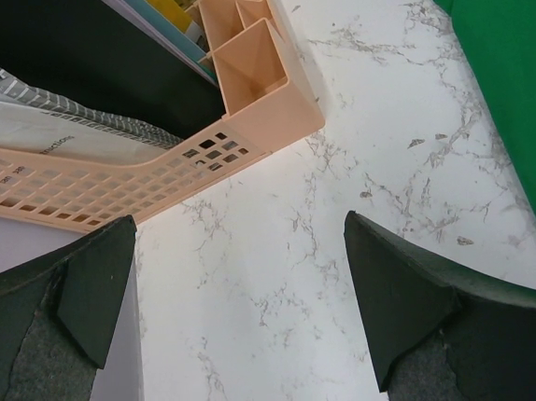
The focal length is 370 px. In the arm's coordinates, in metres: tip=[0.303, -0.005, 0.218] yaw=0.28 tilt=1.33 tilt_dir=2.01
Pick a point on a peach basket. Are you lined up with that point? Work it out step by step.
Peach basket: at (55, 191)
Going straight down, the gripper lands at: (369, 279)
Error right in the picture ≈ -0.262 m
Error up in the picture ≈ 0.089 m
Picture right, in the arm's axes = (cos(yaw), sin(yaw)) = (cos(0.28), sin(0.28)) = (0.961, 0.276)
Picture up, in the arm's axes = (-sin(yaw), cos(yaw)) = (-0.276, 0.961)
Move = error right * picture right + error up * picture up = -0.262 * (0.961, 0.276) + 0.089 * (-0.276, 0.961) = (-0.276, 0.013) m
Target = tip + move = (0.303, -0.005) + (-0.276, 0.013) = (0.027, 0.008) m
Distance to move = sqrt((-0.276)^2 + 0.013^2) = 0.276 m
Lined up (within 0.02 m)? 0.276 >= 0.02, so no
